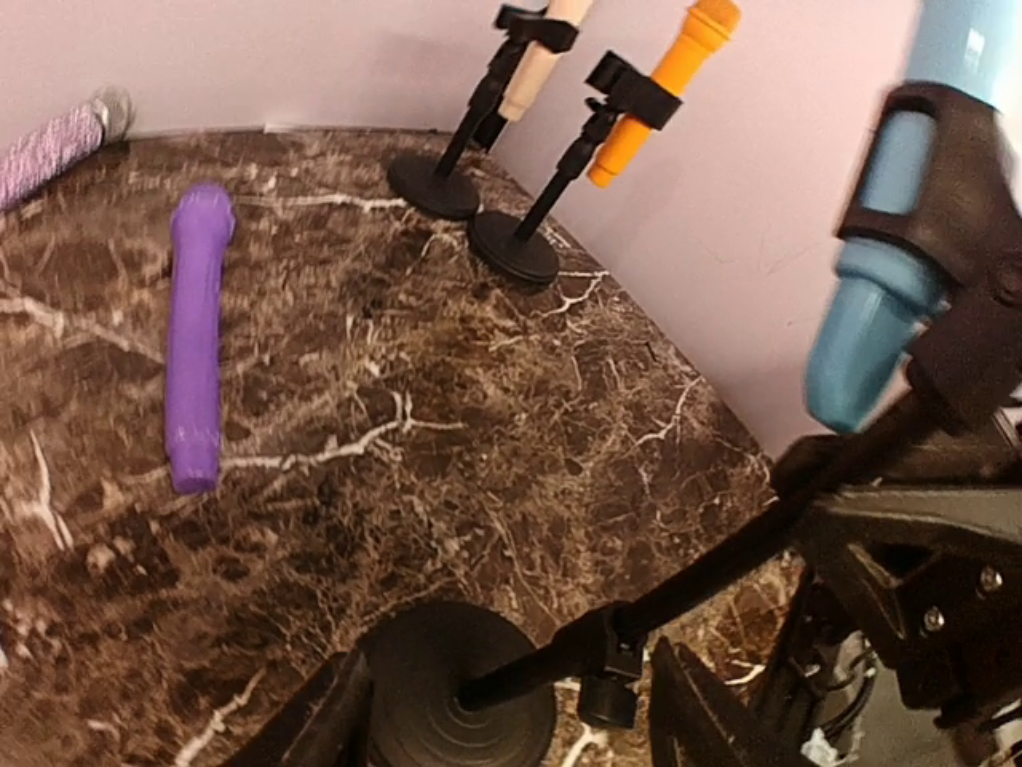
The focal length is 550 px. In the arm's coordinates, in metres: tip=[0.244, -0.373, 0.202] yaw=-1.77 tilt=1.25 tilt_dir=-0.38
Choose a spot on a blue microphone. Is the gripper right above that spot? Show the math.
Blue microphone: at (888, 291)
Going straight down, the gripper lands at: (318, 750)
Offset right in the picture ≈ 0.057 m
Offset up in the picture ≈ 0.061 m
Picture right, in the arm's axes = (cos(yaw), sin(yaw)) = (cos(-1.77), sin(-1.77)) = (-0.198, -0.980)
Picture up, in the arm's axes = (-sin(yaw), cos(yaw)) = (0.980, -0.198)
Move = offset right × picture right + offset up × picture up = 0.057 × (-0.198, -0.980) + 0.061 × (0.980, -0.198) = (0.048, -0.068) m
Target = tip + move = (0.244, -0.373) + (0.048, -0.068) = (0.292, -0.441) m
Length of the move = √(0.048² + (-0.068)²) = 0.083 m
Lined up (within 0.02 m)? 0.083 ≥ 0.02, so no
